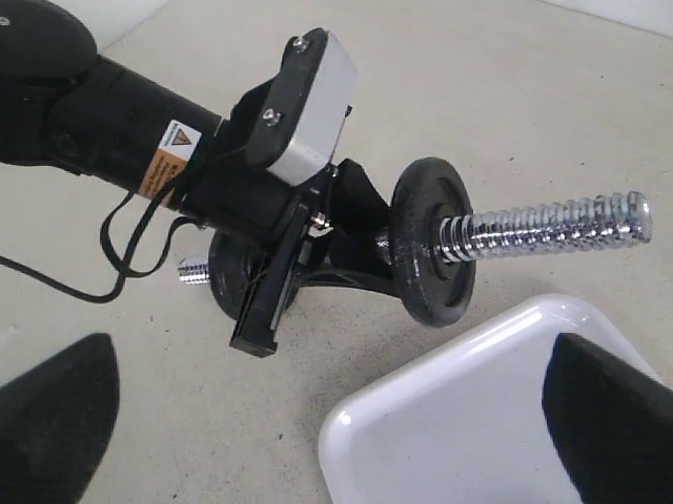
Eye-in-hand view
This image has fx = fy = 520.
Operator: The point at [151, 355] and the point at [167, 188]: which of them is farther from the lens?
1) the point at [167, 188] 2) the point at [151, 355]
Robot: 2
Operator: i need the depth for the point at [87, 264]
1) 53.7 centimetres 2) 100.3 centimetres 3) 28.8 centimetres
Robot: 1
Operator: Measure the straight-line distance from the point at [331, 202] to the point at [623, 190].
1) 26.0 centimetres 2) 12.4 centimetres
Robot: 1
